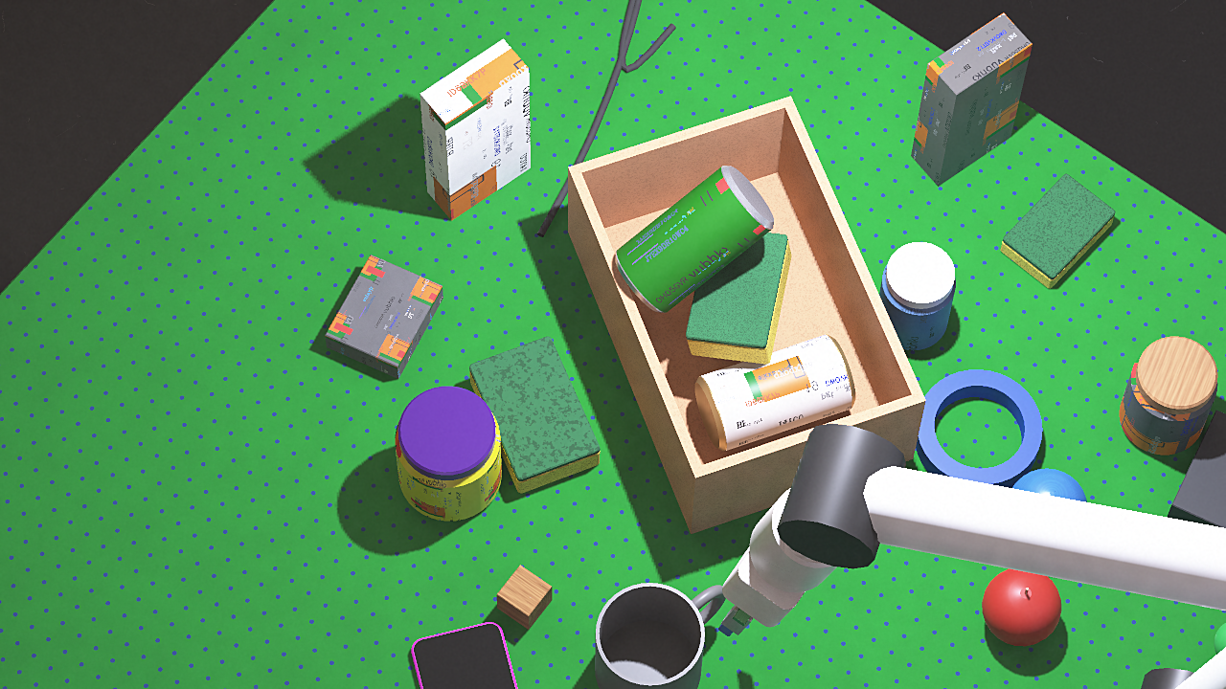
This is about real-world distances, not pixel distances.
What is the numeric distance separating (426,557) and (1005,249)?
0.568 meters

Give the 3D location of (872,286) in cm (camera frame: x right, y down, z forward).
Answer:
(21.3, -4.8, 296.1)

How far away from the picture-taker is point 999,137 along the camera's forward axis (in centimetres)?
313.8

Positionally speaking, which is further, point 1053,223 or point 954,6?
point 954,6

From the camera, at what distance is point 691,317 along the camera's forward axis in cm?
297.9

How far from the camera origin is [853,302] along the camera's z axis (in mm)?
3015

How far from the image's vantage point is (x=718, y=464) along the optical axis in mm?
2892

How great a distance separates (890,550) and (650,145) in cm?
39.3

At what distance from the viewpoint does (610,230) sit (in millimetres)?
3112

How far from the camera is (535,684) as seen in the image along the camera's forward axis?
2.938m

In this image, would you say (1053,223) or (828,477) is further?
(1053,223)

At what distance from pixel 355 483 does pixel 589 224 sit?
0.293 m

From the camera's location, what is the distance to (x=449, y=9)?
3.207 meters

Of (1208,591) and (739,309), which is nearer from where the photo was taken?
(1208,591)

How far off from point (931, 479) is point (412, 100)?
0.794m

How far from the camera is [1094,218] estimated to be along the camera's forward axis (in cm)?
309.7

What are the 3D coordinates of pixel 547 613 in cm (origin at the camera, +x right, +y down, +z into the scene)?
(-5.4, 22.2, 296.4)
